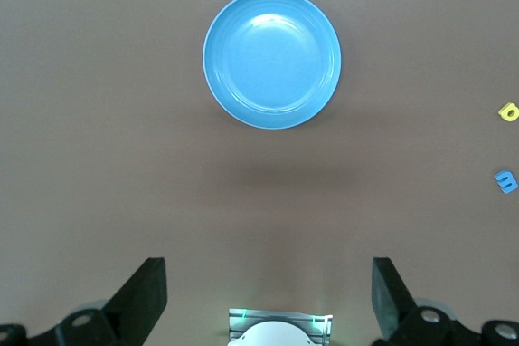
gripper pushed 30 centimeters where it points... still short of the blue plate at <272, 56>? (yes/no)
Yes
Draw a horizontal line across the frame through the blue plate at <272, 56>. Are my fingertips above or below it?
Below
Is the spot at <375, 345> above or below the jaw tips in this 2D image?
Below
